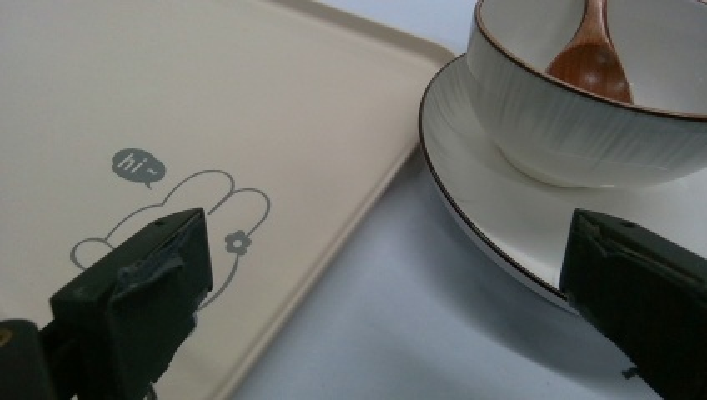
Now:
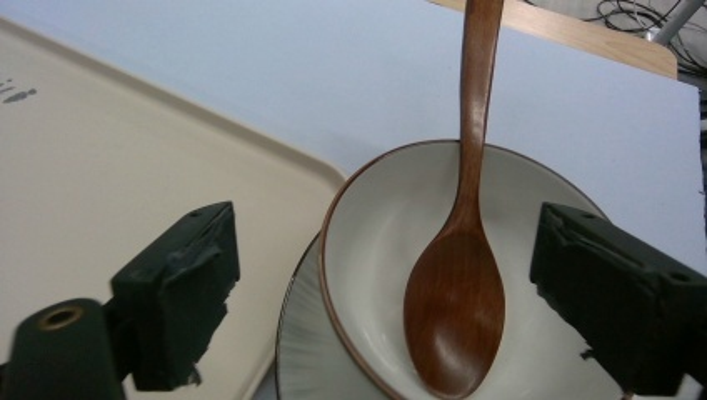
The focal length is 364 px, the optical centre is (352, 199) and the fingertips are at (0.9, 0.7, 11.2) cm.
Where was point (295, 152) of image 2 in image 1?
[400, 35]
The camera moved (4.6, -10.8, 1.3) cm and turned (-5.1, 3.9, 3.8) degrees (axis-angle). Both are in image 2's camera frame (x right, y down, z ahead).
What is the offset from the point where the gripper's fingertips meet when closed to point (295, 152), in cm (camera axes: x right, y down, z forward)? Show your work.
Match in image 1: (400, 35)
Lens distortion: small
Without the rotation = (400, 35) rotated by (5.1, -3.9, -3.8) degrees = (364, -7)
Shift in y = -7 − 152 = -159 px
Pixels from centre = -7 − 199 = -206 px
Depth = (focal length × move down − pixels from centre × move ahead) / shift = (364 × (-10.8) − (-206) × 1.3) / (-159) = (-3931.2 − (-267.8)) / (-159) = -3663.4 / (-159) = 23.0 cm
Right of the camera = (x − centre x) × depth / focal length = (295 − 352) × 23.0 / 364 = -3.6 cm
Down from the camera = (y − centre y) × depth / focal length = (152 − 199) × 23.0 / 364 = -3.0 cm
From the fingertips = (right, down, depth) − fingertips = (-3.6, -3.0, 23.0) − (0.9, 0.7, 11.2) = (-4.5, -3.7, 11.8) cm
Would the fingertips close on that exact spot? no
